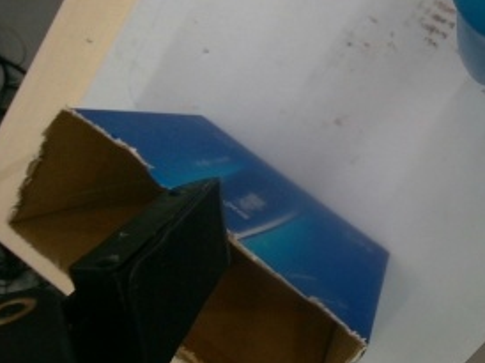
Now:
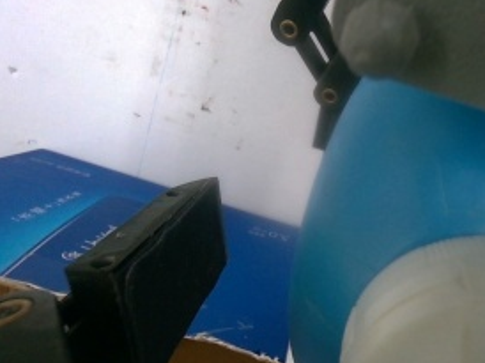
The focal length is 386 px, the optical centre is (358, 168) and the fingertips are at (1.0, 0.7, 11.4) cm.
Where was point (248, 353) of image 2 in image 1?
[345, 326]
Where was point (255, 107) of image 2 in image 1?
[379, 133]
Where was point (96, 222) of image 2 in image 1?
[236, 187]
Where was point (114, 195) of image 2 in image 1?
[250, 169]
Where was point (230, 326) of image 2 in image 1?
[333, 301]
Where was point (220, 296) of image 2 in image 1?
[325, 276]
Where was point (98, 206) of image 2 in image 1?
[241, 173]
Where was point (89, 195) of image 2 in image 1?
[234, 163]
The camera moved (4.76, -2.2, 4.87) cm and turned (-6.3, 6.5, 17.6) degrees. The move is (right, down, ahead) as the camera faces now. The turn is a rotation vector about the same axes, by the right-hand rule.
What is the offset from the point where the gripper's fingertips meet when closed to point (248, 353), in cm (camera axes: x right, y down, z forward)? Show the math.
Match in image 1: (345, 326)
Lens distortion: small
With the camera's turn undone = (345, 326) rotated by (6.3, -6.5, -17.6) degrees = (343, 283)
Shift in x = 343 - 248 = 95 px
Pixels from centre = 343 - 358 = -15 px
Depth = (focal length * move right - pixels from centre * move ahead) / shift = (386 * 4.76 - (-15) * 4.87) / 95 = (1837.36 - (-73.05)) / 95 = 1910.41 / 95 = 20.1 cm
Right of the camera = (x - centre x) * depth / focal length = (248 - 358) * 20.1 / 386 = -5.7 cm
Down from the camera = (y - centre y) * depth / focal length = (353 - 168) * 20.1 / 386 = 9.6 cm
From the fingertips = (right, down, depth) - fingertips = (-5.7, 9.6, 20.1) - (1.0, 0.7, 11.4) = (-6.7, 8.9, 8.7) cm
Between the fingers? no
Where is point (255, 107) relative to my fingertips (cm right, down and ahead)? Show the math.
Match in image 1: (379, 133)
Lens distortion: small
With the camera's turn undone = (379, 133) rotated by (6.3, -6.5, -17.6) degrees = (317, 92)
Shift in x = 317 - 255 = 62 px
Pixels from centre = 317 - 358 = -41 px
Depth = (focal length * move right - pixels from centre * move ahead) / shift = (386 * 4.76 - (-41) * 4.87) / 62 = (1837.36 - (-199.67)) / 62 = 2037.03 / 62 = 32.9 cm
Right of the camera = (x - centre x) * depth / focal length = (255 - 358) * 32.9 / 386 = -8.8 cm
Down from the camera = (y - centre y) * depth / focal length = (107 - 168) * 32.9 / 386 = -5.2 cm
From the fingertips = (right, down, depth) - fingertips = (-8.8, -5.2, 32.9) - (1.0, 0.7, 11.4) = (-9.8, -5.9, 21.5) cm
Between the fingers? no
